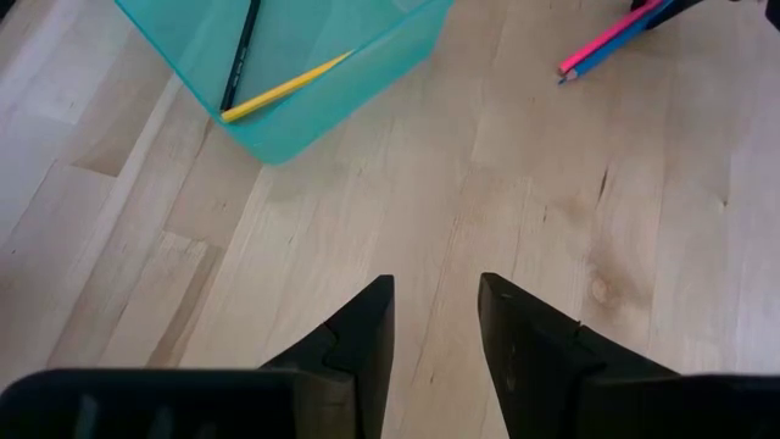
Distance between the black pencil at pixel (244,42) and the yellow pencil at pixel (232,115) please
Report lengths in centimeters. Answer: Approximately 6.7 cm.
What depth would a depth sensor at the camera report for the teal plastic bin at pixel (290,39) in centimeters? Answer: Approximately 31.4 cm.
